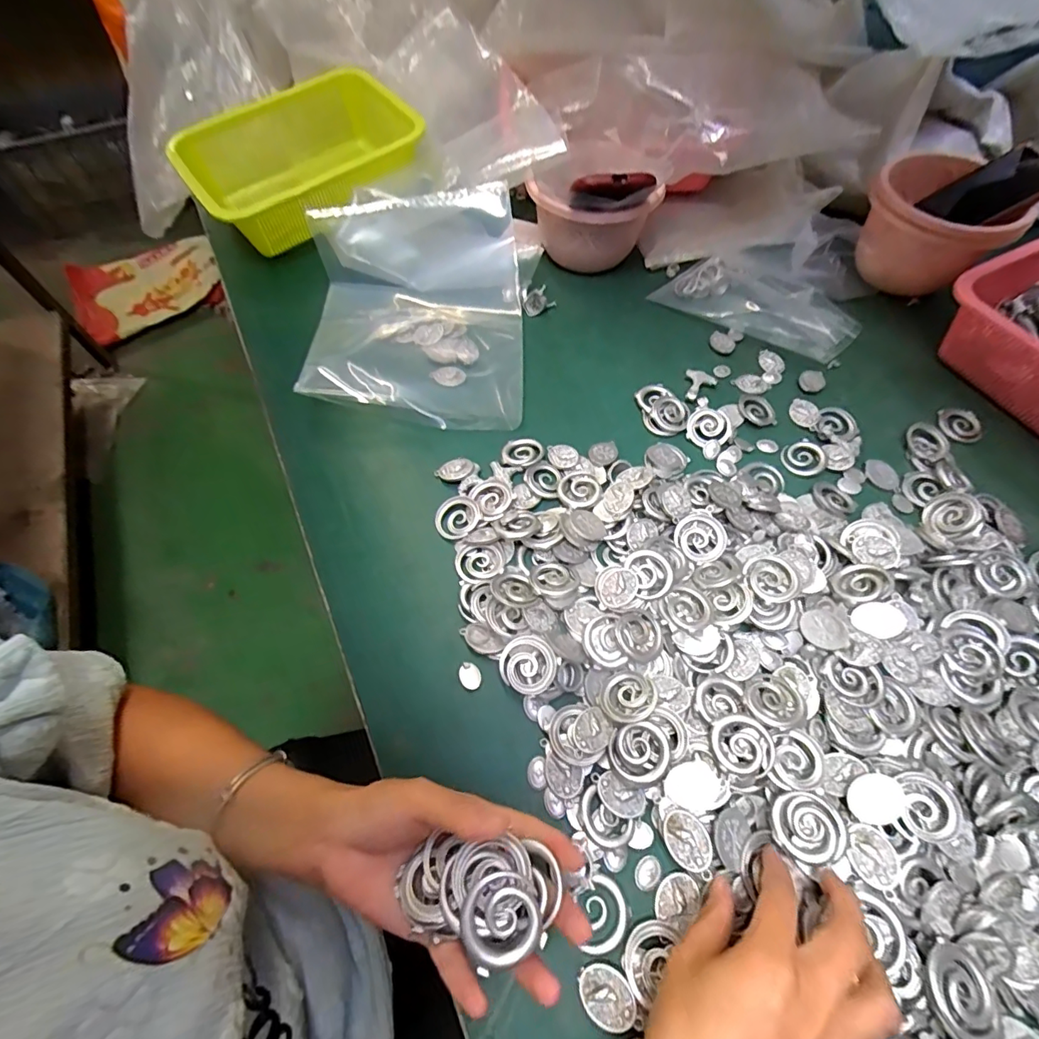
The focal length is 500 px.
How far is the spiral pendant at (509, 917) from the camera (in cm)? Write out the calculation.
Endpoints: (502, 871), (502, 970)
True span ≈ 4.7 cm
Span in pixels = 970 − 871 = 99 px
Distance = focal length × true span ÷ span in pixels = 500 × 4.7 ÷ 99 = 23.7 cm
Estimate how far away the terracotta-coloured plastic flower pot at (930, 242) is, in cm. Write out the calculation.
Endpoints: (862, 225), (1032, 224)
True span ≈ 19.1 cm
Span in pixels = √((1032 − 862)² + (225 − 224)²) = 170 px
Distance = focal length × true span ÷ span in pixels = 500 × 19.1 ÷ 170 = 56.2 cm
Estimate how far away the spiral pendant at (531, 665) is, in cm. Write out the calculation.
Endpoints: (528, 634), (528, 696)
True span ≈ 4.3 cm
Span in pixels = 696 − 634 = 62 px
Distance = focal length × true span ÷ span in pixels = 500 × 4.3 ÷ 62 = 34.7 cm
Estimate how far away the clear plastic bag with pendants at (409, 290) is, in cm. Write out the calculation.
Endpoints: (440, 191), (440, 428)
True span ≈ 24.1 cm
Span in pixels = 428 − 191 = 237 px
Distance = focal length × true span ÷ span in pixels = 500 × 24.1 ÷ 237 = 50.8 cm
